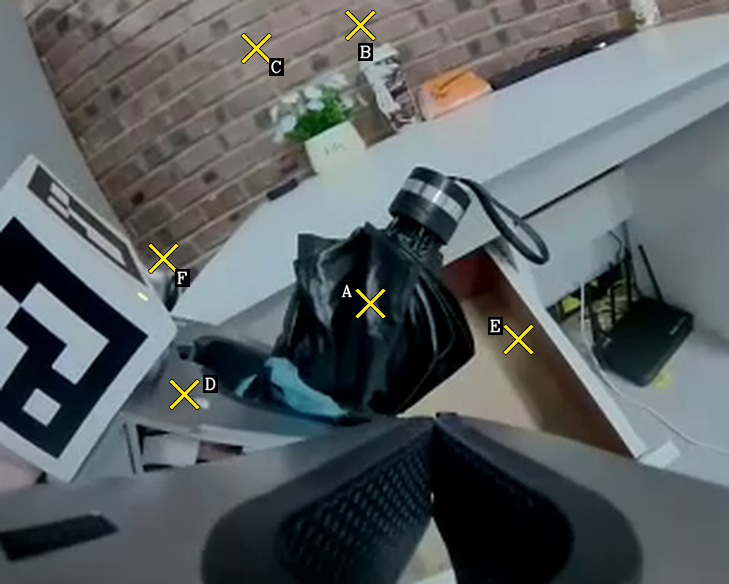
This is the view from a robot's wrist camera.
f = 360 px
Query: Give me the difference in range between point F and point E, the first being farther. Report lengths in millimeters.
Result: 459
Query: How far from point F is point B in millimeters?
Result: 734
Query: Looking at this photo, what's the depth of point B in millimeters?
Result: 682
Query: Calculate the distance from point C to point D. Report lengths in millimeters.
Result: 812
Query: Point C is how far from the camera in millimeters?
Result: 691
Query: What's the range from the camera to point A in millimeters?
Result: 158
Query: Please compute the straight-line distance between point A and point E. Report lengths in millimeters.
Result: 323
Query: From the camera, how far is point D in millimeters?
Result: 140
